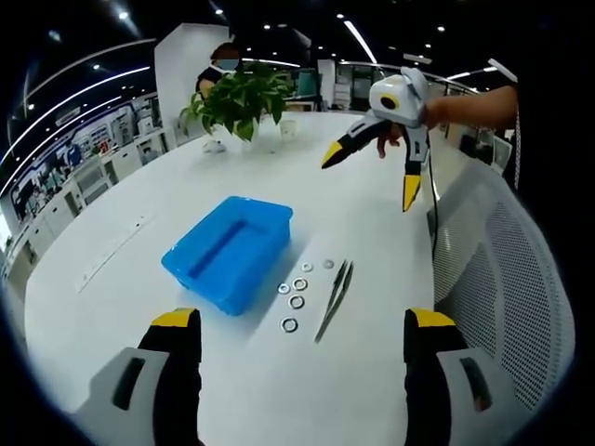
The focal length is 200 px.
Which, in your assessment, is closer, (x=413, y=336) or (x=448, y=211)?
(x=413, y=336)

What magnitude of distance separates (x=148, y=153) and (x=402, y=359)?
4220 millimetres

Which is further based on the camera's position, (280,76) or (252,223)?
(280,76)

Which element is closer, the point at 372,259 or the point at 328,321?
the point at 328,321

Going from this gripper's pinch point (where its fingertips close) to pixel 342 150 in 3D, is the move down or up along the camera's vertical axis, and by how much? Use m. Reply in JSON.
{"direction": "up", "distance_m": 0.167}

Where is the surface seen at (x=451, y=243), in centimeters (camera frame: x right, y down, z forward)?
(27.4, 3.6, 28.4)

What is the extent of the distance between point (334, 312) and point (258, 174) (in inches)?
16.18

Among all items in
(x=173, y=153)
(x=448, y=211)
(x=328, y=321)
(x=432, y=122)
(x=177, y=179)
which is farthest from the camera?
(x=173, y=153)

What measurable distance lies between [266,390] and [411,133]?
361mm

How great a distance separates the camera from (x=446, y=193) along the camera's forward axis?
1.012 feet

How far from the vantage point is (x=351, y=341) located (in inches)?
7.10

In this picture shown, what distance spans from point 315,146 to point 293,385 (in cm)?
70.2

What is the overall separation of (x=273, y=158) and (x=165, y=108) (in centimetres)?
360.9

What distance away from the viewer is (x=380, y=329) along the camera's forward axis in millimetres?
187

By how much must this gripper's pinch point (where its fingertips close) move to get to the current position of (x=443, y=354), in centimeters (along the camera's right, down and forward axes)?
(5.6, -0.4, -6.3)

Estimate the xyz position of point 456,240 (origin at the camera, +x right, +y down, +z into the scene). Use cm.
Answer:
(27.8, 2.9, 27.3)

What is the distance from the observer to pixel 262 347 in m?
0.178

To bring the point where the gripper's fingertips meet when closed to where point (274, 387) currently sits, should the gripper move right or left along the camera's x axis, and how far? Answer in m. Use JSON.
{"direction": "left", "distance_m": 0.030}

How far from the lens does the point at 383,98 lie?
205 mm

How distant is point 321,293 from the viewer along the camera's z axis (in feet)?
0.761

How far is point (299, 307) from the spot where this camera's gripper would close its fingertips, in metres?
0.110

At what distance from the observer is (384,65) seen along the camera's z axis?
3987 millimetres

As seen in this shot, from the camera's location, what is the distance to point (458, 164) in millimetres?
2506

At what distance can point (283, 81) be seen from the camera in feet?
1.849

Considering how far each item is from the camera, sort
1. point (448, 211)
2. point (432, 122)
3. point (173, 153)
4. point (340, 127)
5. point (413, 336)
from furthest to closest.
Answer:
point (340, 127)
point (173, 153)
point (448, 211)
point (432, 122)
point (413, 336)

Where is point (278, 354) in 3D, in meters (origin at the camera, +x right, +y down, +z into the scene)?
(-0.025, 0.136, 0.172)

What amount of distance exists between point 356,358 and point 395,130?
12.46 inches
